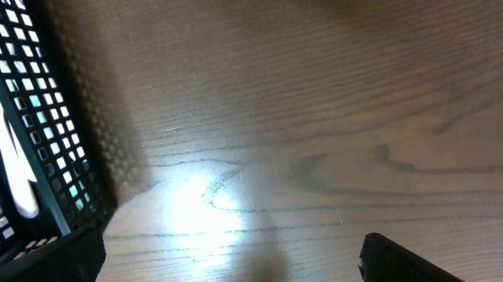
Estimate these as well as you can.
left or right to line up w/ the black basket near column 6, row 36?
left

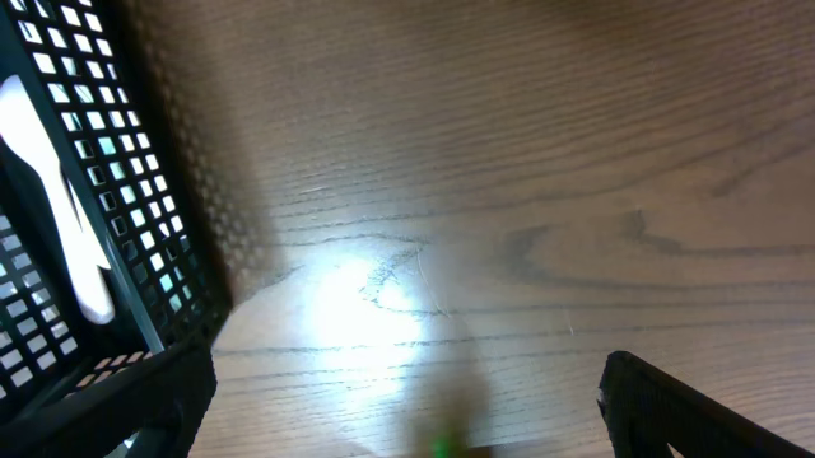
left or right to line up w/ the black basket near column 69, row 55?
left

